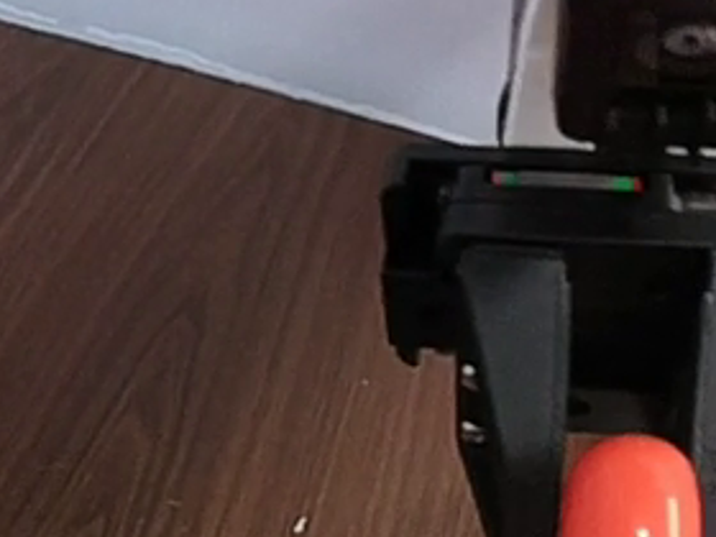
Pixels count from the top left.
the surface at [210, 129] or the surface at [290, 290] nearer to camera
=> The surface at [290, 290]
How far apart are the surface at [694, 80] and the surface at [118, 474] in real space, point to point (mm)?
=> Approximately 355 mm
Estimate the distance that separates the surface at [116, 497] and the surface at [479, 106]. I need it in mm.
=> Approximately 462 mm
